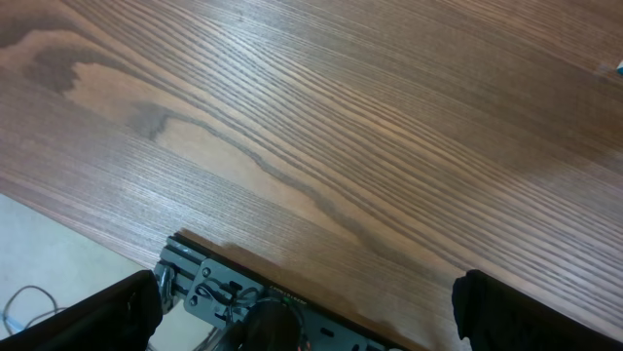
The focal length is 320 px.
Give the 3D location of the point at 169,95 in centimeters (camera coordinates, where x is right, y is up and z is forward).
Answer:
(-16.3, 9.3, 35.9)

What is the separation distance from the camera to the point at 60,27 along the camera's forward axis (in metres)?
0.366

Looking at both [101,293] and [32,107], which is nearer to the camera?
[101,293]

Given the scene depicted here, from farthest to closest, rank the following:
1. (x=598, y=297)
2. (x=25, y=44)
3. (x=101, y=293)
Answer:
(x=25, y=44) > (x=598, y=297) > (x=101, y=293)

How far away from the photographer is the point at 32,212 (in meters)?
0.386

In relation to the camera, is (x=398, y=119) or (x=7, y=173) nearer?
(x=398, y=119)

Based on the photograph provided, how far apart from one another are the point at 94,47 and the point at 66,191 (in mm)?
175

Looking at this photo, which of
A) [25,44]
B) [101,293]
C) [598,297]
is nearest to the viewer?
[101,293]

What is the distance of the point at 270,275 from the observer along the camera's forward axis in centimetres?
36.3

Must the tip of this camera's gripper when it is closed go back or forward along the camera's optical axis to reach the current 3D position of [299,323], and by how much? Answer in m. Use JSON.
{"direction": "forward", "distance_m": 0.212}

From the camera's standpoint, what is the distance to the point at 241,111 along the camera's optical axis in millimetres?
353

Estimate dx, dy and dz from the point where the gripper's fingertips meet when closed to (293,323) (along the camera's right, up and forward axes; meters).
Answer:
(-0.018, -0.106, 0.205)

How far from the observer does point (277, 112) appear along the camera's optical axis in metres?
0.349

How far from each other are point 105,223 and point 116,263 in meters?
0.050

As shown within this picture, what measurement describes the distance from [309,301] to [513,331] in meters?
0.291

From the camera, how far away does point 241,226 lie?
1.188 feet

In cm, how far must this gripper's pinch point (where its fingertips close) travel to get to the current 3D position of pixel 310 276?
27.5

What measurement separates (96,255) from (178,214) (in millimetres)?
121

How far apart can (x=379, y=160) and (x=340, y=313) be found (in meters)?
0.179

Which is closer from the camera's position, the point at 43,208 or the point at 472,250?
the point at 472,250

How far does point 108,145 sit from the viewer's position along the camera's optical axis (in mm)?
369

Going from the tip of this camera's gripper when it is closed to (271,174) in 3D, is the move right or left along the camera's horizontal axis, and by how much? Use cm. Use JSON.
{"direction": "left", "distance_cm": 4.6}

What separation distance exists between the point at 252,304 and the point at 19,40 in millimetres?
412

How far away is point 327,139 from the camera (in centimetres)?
34.7

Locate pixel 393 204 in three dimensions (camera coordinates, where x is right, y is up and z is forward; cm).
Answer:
(8.8, -3.0, 34.5)

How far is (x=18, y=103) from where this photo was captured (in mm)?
376

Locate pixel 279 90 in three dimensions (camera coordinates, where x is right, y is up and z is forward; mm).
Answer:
(-37, 95, 348)
